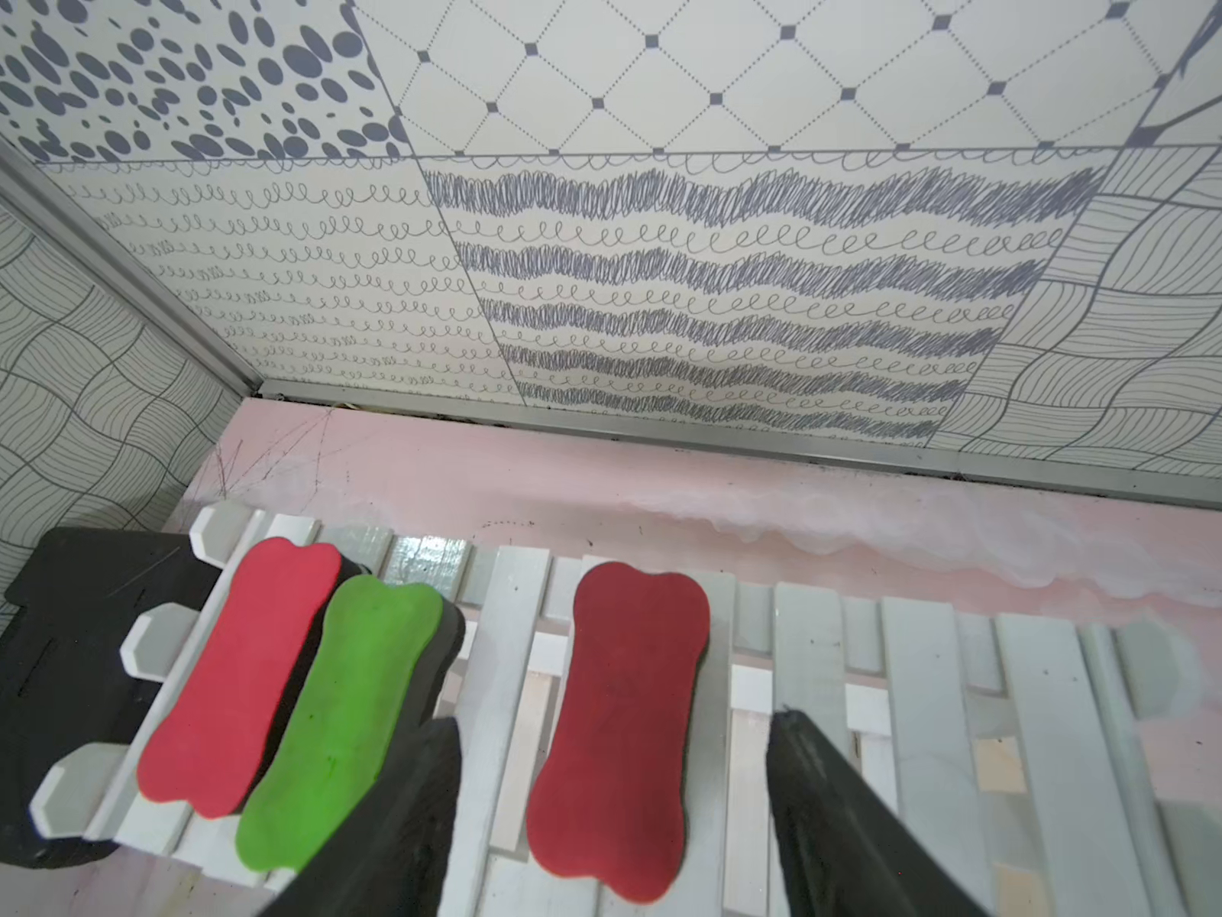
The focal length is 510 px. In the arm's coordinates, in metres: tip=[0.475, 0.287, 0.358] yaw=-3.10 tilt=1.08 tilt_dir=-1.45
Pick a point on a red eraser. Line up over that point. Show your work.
Red eraser: at (603, 816)
Where the gripper would land: (634, 765)
Gap right in the image ≈ -0.007 m
Gap up in the image ≈ -0.011 m
Image right, in the arm's axes = (cos(yaw), sin(yaw)) = (cos(-3.10), sin(-3.10)) = (-0.999, -0.042)
Image up, in the arm's axes = (-sin(yaw), cos(yaw)) = (0.042, -0.999)
Move = gap right × image right + gap up × image up = -0.007 × (-0.999, -0.042) + (-0.011) × (0.042, -0.999) = (0.007, 0.011) m
New position = tip + move = (0.475, 0.287) + (0.007, 0.011) = (0.482, 0.298) m
Distance to move = √(0.007² + 0.011²) = 0.013 m
Already lined up (within 0.02 m)? 0.013 < 0.02, so yes
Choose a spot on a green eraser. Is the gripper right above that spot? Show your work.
Green eraser: at (395, 632)
Where the gripper would land: (634, 765)
Gap right in the image ≈ -0.068 m
Gap up in the image ≈ 0.030 m
Image right, in the arm's axes = (cos(yaw), sin(yaw)) = (cos(-3.10), sin(-3.10)) = (-0.999, -0.042)
Image up, in the arm's axes = (-sin(yaw), cos(yaw)) = (0.042, -0.999)
Move = gap right × image right + gap up × image up = -0.068 × (-0.999, -0.042) + 0.030 × (0.042, -0.999) = (0.069, -0.027) m
New position = tip + move = (0.475, 0.287) + (0.069, -0.027) = (0.544, 0.260) m
Distance to move = √(0.069² + (-0.027)²) = 0.074 m
Lined up (within 0.02 m)? 0.074 ≥ 0.02, so no
